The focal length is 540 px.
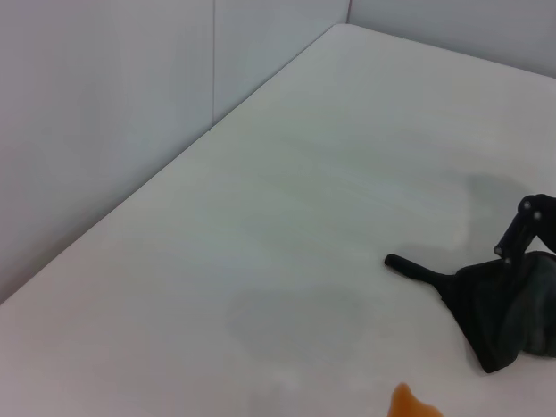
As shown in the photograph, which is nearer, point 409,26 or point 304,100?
point 304,100

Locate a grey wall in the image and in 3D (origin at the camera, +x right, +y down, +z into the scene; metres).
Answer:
(102, 108), at (-0.142, -0.081, 0.440)

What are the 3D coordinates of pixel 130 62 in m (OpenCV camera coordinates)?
(-0.121, -0.120, 0.450)

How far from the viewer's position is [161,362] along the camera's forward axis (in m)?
0.384

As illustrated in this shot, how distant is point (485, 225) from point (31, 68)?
41.2cm

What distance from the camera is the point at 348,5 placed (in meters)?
0.873

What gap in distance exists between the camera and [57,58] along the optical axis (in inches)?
14.92

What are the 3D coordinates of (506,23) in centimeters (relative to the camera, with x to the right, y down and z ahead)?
(32.5, -26.4, 78.4)

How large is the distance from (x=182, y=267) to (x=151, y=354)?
86 mm

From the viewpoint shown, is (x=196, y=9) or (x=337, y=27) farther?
(x=337, y=27)

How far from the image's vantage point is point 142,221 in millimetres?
488

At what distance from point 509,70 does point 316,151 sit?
14.75 inches

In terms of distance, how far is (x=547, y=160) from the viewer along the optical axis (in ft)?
2.040

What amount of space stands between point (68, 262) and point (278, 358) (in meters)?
0.189

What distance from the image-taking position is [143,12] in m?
0.438

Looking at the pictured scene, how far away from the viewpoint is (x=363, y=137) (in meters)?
0.626

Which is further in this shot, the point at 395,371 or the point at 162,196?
the point at 162,196

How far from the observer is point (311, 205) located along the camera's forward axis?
526mm
